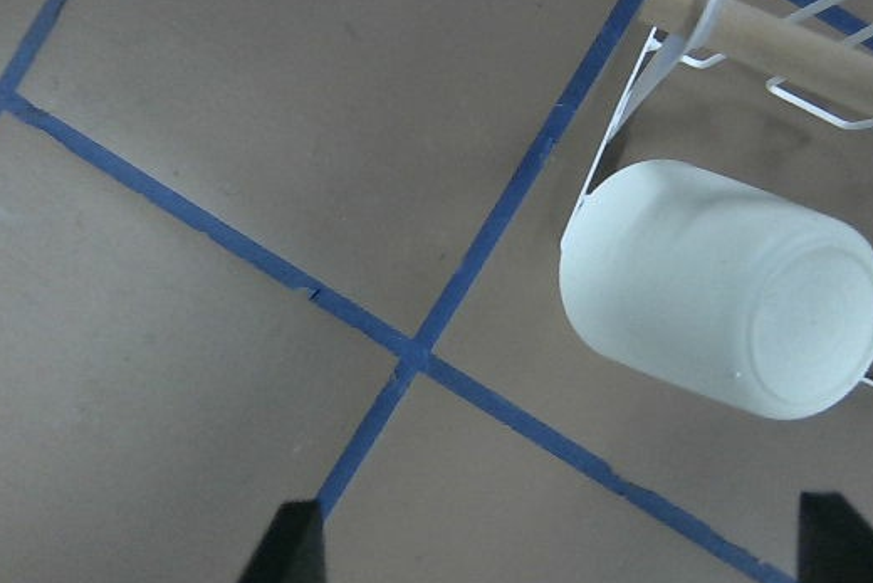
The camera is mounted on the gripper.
Which way is the wooden dowel from the fingertips, left or right, and how far? Answer: Right by 7.9cm
What's the distance from my viewpoint to the wooden dowel? Answer: ~20.1cm
